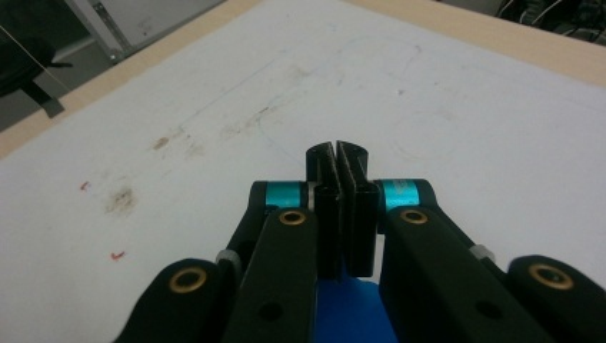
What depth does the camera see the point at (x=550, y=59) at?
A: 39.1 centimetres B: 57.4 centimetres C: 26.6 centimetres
C
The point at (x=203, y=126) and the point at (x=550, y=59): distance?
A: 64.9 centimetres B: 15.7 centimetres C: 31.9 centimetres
C
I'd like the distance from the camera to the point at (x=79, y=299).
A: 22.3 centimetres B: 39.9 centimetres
A
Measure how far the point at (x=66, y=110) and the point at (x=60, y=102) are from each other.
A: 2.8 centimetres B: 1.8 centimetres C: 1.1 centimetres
A
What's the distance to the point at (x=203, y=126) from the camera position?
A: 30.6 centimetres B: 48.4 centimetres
A
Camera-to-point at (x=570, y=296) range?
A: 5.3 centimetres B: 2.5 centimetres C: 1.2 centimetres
A
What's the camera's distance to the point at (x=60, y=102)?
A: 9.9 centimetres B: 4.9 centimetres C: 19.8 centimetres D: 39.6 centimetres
D
